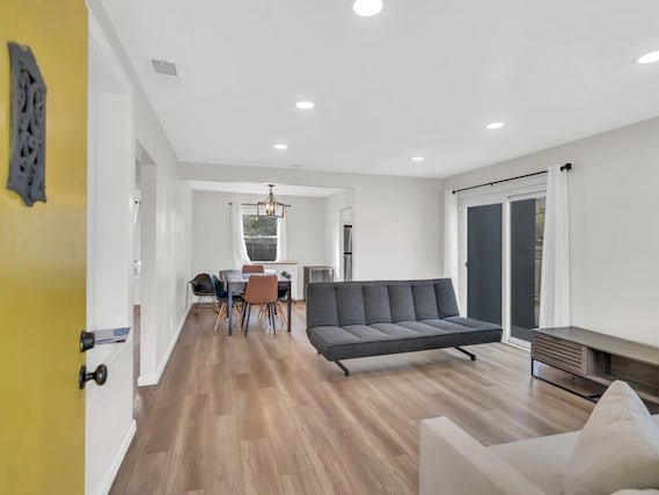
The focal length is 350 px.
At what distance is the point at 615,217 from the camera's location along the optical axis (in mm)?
3358

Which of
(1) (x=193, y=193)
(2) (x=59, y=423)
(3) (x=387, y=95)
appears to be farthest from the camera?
(1) (x=193, y=193)

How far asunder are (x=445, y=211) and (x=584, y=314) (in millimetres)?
2532

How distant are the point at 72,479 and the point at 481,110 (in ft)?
11.0

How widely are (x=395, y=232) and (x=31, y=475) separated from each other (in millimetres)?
5222

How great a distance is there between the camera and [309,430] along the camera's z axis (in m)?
2.42

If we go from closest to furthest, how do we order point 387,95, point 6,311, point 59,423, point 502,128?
point 6,311 < point 59,423 < point 387,95 < point 502,128

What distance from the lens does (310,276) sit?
7967mm

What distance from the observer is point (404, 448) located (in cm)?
222

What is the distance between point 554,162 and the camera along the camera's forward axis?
3976mm

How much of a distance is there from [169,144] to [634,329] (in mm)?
4985

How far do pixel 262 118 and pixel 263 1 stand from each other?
1.54m

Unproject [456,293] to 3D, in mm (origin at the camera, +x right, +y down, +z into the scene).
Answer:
(2038, 743, 5595)

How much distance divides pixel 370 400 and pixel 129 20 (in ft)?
9.93

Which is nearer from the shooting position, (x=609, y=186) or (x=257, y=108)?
(x=257, y=108)

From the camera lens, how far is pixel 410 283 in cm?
439

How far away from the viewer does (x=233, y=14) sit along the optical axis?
1696 mm

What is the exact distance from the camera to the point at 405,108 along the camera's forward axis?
2878mm

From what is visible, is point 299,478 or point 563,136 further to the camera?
point 563,136

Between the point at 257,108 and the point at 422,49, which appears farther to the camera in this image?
the point at 257,108

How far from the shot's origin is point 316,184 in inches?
208

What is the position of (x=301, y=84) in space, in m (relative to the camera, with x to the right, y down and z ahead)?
(-0.20, -1.15, 2.44)

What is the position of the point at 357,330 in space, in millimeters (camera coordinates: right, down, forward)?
(293, 888, 3698)
